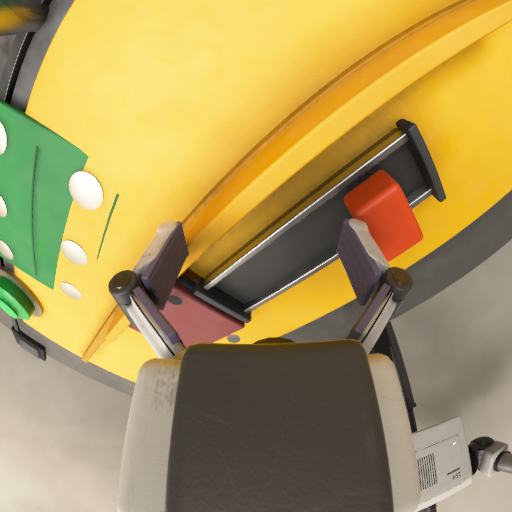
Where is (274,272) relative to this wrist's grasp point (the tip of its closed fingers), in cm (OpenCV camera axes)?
(1.4, 2.8, 8.9)

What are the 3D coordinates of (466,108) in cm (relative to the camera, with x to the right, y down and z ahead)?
(17.5, -12.3, 11.3)

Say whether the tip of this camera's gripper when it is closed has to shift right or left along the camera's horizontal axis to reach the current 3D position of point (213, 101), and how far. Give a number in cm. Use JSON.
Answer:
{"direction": "left", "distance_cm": 3.2}

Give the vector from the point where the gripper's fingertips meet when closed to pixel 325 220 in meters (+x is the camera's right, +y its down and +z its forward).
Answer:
(0.053, -0.016, 0.048)

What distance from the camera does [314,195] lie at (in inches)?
6.54

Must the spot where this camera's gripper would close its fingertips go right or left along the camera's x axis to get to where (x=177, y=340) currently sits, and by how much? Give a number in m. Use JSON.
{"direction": "left", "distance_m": 0.031}

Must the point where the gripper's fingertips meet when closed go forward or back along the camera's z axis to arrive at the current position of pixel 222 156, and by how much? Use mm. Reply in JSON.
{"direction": "forward", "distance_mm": 28}

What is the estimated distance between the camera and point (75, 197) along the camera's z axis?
179mm

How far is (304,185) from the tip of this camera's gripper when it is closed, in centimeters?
7.0

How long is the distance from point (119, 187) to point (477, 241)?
42.0cm

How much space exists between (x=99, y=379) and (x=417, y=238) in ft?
3.374

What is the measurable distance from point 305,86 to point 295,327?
0.284m

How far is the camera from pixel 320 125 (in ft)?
0.307

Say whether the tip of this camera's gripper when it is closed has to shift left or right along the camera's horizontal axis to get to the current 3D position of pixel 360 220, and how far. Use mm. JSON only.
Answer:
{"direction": "right", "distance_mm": 57}

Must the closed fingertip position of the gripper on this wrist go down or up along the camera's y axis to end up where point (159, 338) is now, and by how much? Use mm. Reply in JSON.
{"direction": "down", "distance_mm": 41}

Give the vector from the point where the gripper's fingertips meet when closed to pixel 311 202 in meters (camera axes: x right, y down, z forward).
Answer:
(0.037, -0.026, 0.028)

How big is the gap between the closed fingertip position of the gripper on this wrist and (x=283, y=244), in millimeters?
69

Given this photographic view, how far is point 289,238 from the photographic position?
19.7 cm

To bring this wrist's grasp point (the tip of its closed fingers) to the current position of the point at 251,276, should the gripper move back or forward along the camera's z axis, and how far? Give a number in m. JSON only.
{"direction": "forward", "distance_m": 0.093}

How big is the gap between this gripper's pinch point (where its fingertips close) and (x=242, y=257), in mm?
67
